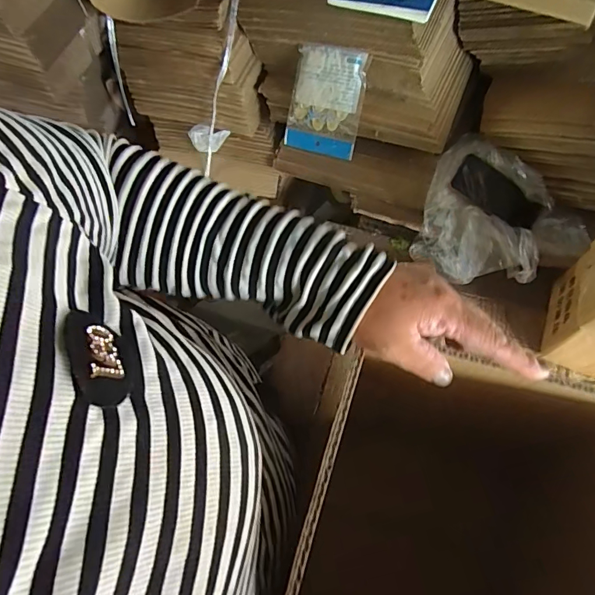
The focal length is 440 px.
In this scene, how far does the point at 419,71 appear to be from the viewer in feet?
2.321

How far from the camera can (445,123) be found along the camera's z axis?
0.739 meters

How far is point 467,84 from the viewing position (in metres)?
0.777

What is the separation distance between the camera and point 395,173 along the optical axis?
0.813 meters

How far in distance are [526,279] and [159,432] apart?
0.674 m

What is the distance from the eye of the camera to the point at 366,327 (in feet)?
0.936

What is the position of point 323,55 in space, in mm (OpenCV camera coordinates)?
(47, -426, 747)

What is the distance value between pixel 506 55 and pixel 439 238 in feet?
1.121

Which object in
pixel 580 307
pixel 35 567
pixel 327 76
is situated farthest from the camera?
pixel 327 76

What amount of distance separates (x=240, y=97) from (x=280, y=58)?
10.3 centimetres

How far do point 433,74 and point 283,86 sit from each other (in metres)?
0.282

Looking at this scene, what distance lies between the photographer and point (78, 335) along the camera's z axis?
18.6cm

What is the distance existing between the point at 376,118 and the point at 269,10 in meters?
0.270

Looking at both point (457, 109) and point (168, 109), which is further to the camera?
point (168, 109)

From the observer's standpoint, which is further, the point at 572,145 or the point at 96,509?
the point at 572,145

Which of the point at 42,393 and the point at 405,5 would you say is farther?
the point at 405,5

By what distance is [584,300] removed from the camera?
0.607 meters

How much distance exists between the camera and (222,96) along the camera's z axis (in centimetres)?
82.9

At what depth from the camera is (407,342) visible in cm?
28.5

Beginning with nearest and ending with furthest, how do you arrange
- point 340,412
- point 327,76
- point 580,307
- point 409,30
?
point 340,412
point 580,307
point 409,30
point 327,76

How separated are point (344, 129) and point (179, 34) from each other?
35.3 cm

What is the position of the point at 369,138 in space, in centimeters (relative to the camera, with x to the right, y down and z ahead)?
(13.4, -29.5, 79.0)

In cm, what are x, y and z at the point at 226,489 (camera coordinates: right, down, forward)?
(-3.2, 8.7, 20.8)
